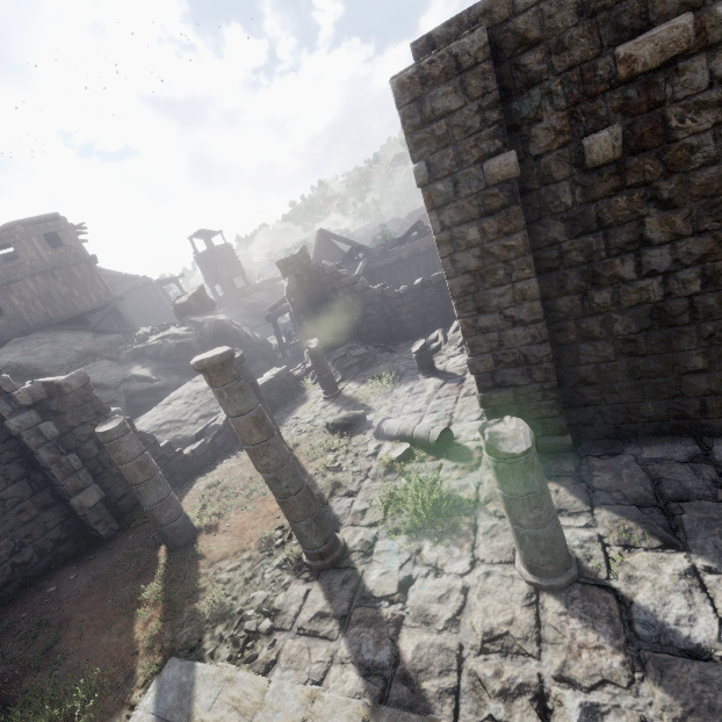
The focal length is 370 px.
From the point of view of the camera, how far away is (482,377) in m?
6.65

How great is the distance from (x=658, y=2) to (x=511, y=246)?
2.96m

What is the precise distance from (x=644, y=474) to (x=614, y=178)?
4.33 meters

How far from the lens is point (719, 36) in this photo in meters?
4.27

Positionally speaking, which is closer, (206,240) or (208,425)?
(208,425)

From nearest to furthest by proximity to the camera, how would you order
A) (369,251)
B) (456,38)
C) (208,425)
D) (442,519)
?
1. (456,38)
2. (442,519)
3. (208,425)
4. (369,251)

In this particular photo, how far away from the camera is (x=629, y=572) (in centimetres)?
445

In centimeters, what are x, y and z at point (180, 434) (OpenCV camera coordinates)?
(-670, 273, 1371)

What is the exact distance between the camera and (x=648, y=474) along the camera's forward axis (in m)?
5.66

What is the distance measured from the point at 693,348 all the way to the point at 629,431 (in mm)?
1686

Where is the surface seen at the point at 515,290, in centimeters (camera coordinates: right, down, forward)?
(240, -109, 578)

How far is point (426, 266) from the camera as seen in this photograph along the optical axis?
72.7ft

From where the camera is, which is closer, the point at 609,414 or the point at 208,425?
the point at 609,414

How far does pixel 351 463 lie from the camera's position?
8842mm

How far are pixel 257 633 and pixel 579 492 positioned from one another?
5.30m

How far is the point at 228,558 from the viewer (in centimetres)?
696

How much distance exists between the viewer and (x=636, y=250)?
17.4ft

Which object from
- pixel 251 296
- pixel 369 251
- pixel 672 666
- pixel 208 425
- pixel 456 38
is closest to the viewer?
pixel 672 666

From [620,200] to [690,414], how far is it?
361 centimetres

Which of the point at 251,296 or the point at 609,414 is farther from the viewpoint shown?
the point at 251,296

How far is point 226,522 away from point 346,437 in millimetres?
3545

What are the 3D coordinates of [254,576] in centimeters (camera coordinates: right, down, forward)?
(-184, 372, 639)

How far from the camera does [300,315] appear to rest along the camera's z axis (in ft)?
59.0
